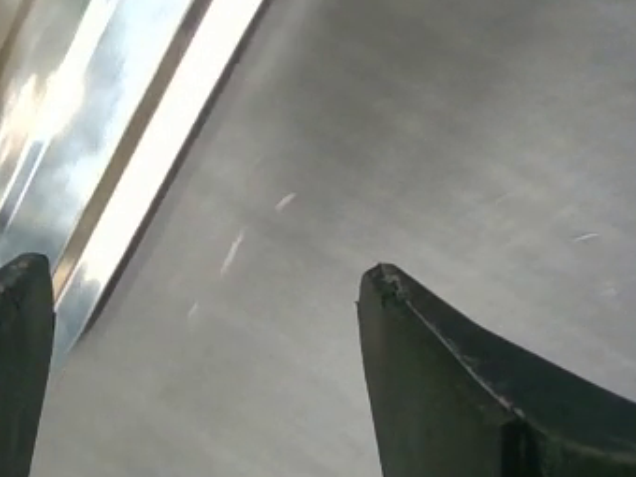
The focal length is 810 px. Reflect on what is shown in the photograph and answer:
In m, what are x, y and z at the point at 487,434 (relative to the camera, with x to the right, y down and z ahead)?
(0.016, 0.019, 0.082)

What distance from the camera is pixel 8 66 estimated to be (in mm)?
245

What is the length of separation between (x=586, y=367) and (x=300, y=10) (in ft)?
0.43

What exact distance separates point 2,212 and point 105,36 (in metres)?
0.07

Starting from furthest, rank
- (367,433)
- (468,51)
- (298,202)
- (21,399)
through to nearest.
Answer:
1. (367,433)
2. (298,202)
3. (468,51)
4. (21,399)

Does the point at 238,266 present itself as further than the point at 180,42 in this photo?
Yes

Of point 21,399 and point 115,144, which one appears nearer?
point 21,399

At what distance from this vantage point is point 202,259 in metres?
0.26

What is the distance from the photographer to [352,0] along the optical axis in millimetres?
224

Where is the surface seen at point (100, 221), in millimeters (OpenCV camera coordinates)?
(-70, -5, 254)

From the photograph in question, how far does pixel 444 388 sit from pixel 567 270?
154 mm

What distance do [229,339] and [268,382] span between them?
19 millimetres

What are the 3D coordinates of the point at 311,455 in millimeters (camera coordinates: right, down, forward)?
(-3, 71, 274)

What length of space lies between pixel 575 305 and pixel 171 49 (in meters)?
0.14

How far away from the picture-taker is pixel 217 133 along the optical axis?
0.794 feet

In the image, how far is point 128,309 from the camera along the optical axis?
0.27 metres

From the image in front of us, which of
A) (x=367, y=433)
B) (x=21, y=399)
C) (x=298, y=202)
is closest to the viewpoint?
(x=21, y=399)

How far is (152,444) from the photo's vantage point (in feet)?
0.93

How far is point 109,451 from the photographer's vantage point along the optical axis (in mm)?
288

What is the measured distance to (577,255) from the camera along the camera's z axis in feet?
0.78

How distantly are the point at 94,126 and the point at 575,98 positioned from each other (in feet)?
0.46

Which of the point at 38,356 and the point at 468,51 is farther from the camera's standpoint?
the point at 468,51

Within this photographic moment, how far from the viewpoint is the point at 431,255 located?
9.65 inches
